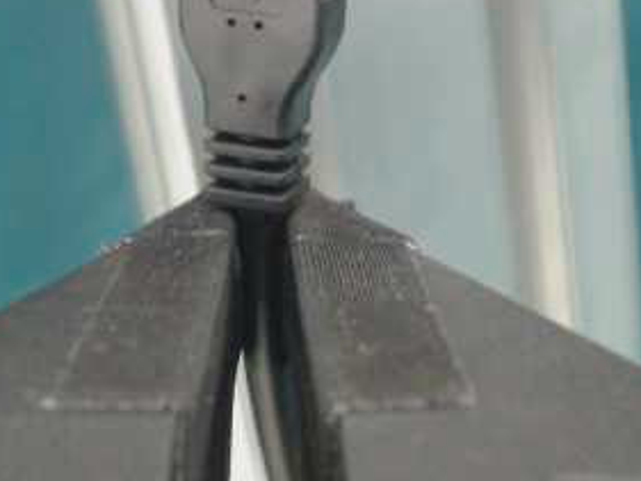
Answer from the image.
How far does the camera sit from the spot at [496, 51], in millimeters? Around 204 millimeters
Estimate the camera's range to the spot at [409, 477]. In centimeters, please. Around 8.0 centimeters
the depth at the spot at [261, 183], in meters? Around 0.147 meters
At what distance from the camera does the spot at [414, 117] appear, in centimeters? Around 20.4 centimeters
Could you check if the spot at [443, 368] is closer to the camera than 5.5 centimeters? No
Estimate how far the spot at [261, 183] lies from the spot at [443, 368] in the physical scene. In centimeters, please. Around 5.7 centimeters
